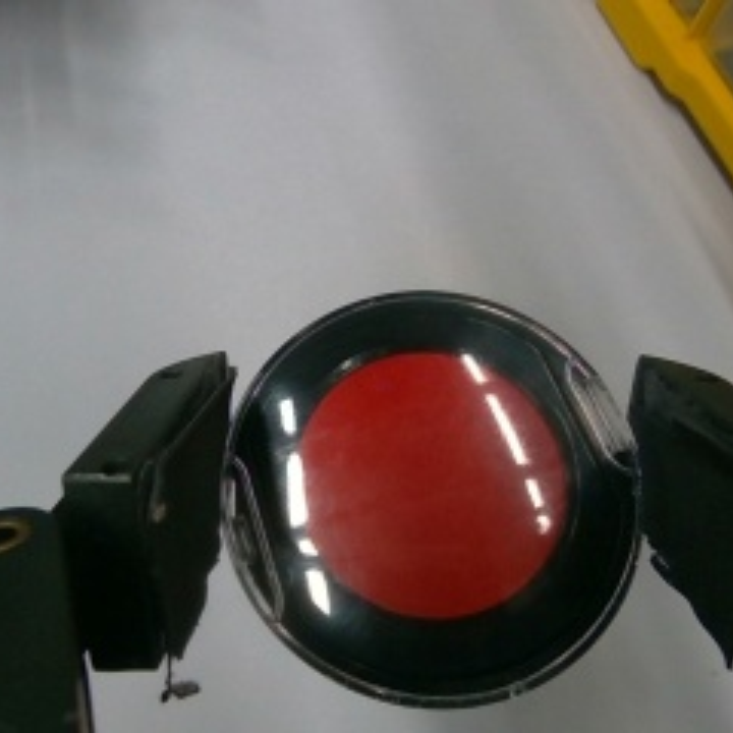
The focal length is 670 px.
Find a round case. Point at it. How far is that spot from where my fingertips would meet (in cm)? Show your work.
Where the fingertips would meet: pixel (414, 404), depth ~ 11.2 cm
Round case: pixel (435, 496), depth ~ 7.8 cm
Forward = object depth - fingertip depth = 7.8 - 11.2 = -3.4 cm
Right of the fingertips ~ 0.0 cm
Down from the fingertips ~ 0.9 cm
Total distance = sqrt(forward**2 + right**2 + down**2) = sqrt((-3.4)**2 + 0.0**2 + 0.9**2) = 3.5 cm
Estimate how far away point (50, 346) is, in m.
0.260
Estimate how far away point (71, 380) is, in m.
0.255
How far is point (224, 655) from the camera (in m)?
0.219
